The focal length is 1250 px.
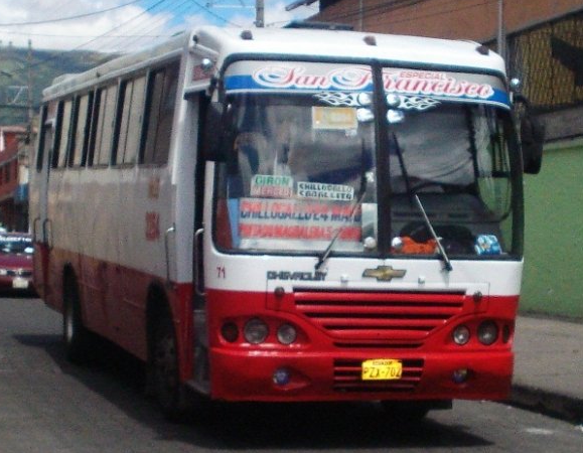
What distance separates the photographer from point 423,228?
888cm

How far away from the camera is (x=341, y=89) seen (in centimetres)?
892

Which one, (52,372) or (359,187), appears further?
(52,372)

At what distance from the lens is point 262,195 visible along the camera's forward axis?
8703 mm

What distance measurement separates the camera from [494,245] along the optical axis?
9.06m

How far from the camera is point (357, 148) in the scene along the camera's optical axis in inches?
349

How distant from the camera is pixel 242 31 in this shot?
907cm

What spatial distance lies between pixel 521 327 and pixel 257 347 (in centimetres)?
949

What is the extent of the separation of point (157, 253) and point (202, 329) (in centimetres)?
121

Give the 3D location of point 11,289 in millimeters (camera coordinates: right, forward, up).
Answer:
(-5943, 26733, -1335)

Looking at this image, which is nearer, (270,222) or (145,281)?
(270,222)

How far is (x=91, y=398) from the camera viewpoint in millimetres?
11718

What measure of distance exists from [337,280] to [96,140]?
5.05 metres

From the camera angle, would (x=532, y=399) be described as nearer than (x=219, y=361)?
No

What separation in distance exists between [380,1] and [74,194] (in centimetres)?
1615

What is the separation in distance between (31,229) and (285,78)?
8.63 metres

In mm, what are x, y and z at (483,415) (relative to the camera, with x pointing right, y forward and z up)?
(1704, 11139, -1673)

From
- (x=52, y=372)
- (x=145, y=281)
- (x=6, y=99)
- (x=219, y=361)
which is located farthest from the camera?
(x=6, y=99)

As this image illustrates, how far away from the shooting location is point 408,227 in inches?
348

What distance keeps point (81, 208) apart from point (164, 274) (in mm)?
3734

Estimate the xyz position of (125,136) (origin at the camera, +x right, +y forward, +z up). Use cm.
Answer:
(-153, 1159, 83)

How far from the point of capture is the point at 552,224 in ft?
61.5

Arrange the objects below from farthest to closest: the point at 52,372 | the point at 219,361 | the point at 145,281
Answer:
the point at 52,372 → the point at 145,281 → the point at 219,361
